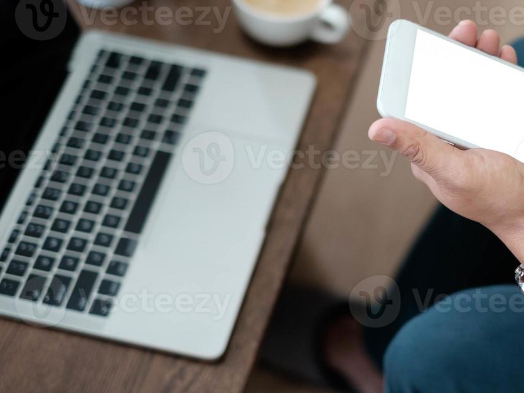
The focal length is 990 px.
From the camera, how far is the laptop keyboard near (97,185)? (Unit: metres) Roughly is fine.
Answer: 0.77 m
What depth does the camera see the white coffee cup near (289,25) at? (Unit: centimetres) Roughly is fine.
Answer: 83 cm
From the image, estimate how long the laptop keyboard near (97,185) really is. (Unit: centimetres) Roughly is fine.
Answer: 21 cm
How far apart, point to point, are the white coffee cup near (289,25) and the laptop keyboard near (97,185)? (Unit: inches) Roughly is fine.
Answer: 8 in
